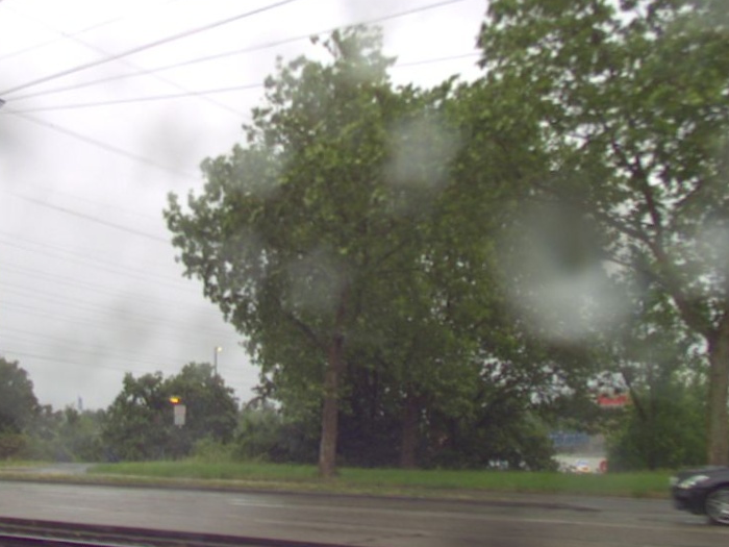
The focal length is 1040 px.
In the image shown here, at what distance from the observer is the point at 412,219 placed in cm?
2535

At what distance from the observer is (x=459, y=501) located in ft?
73.3

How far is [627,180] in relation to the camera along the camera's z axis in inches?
1107

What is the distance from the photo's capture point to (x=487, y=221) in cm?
2569

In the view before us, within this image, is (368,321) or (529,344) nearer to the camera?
(368,321)

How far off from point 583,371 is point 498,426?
7.71 metres

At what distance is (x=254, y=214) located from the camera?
1095 inches

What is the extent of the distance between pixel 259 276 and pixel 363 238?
4.08 meters

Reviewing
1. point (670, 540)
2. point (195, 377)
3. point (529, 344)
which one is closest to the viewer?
point (670, 540)

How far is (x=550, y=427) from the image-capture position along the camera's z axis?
170 ft

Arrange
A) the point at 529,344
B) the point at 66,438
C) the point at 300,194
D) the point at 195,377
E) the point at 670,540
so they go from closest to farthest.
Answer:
the point at 670,540, the point at 300,194, the point at 529,344, the point at 66,438, the point at 195,377

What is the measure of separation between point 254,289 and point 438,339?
31.7ft

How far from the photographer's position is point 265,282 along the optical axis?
27137 millimetres

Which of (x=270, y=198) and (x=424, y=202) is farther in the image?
(x=270, y=198)

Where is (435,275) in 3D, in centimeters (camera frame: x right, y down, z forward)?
(211, 11, 3370)

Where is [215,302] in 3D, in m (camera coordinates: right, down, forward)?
(-4.17, 0.77, 28.88)

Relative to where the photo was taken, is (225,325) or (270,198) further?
(225,325)

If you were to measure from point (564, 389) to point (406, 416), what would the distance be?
6.43 m

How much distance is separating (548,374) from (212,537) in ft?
101

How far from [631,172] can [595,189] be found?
2.00 m

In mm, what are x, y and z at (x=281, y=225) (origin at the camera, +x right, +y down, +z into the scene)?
(-2303, -1251, 28553)

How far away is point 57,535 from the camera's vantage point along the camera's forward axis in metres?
13.3

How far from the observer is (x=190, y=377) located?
65.3m
